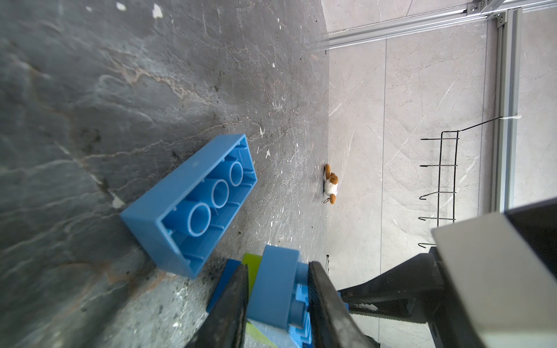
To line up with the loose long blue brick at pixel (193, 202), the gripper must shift left.
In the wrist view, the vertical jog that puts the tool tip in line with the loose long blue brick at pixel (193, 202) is 0.039 m up.
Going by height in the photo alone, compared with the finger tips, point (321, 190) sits higher.
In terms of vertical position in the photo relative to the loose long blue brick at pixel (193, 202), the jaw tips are further down.
